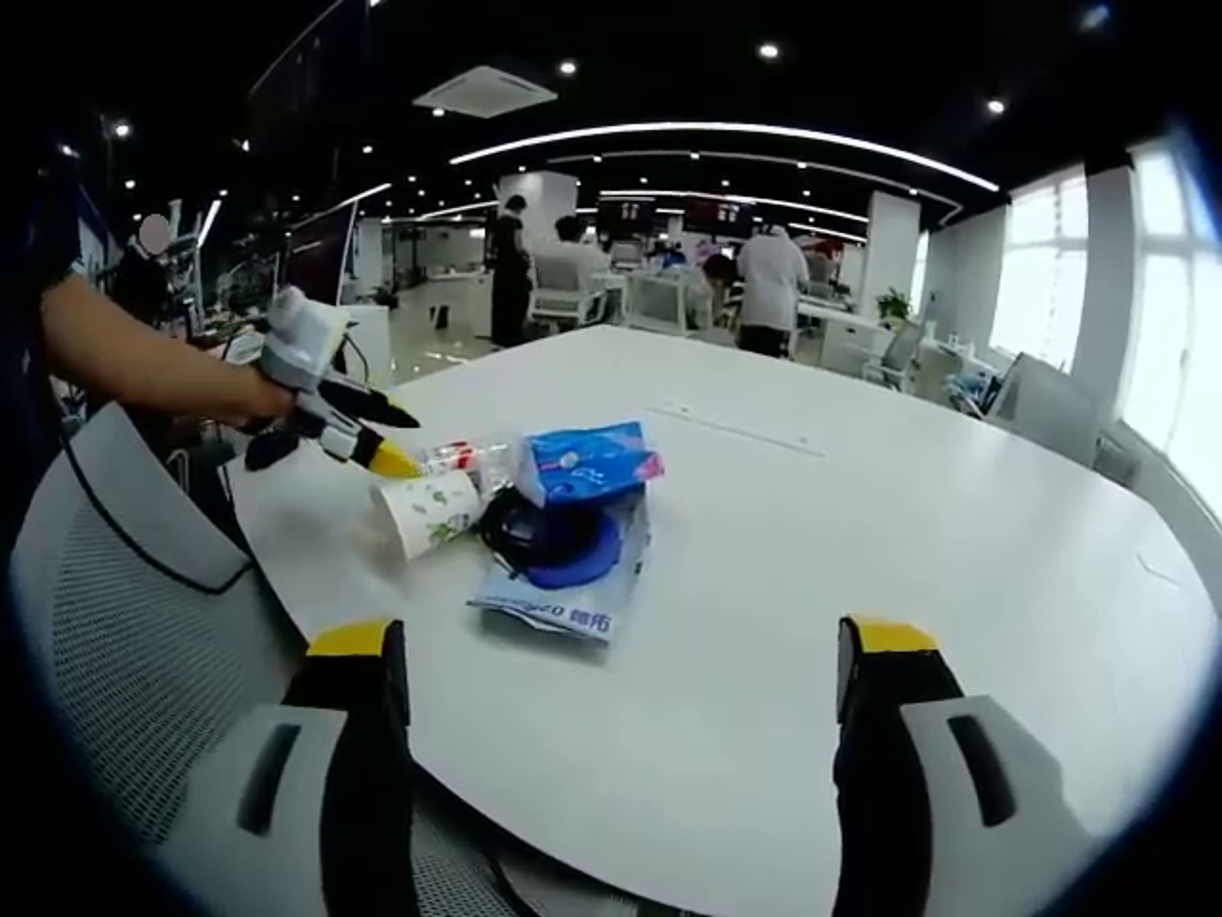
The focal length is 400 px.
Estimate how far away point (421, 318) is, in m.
4.76
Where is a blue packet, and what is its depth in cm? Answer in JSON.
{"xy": [569, 467], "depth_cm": 35.3}
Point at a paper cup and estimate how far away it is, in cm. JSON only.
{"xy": [430, 511], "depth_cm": 29.3}
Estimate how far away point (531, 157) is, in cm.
478.1
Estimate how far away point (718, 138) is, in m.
3.99
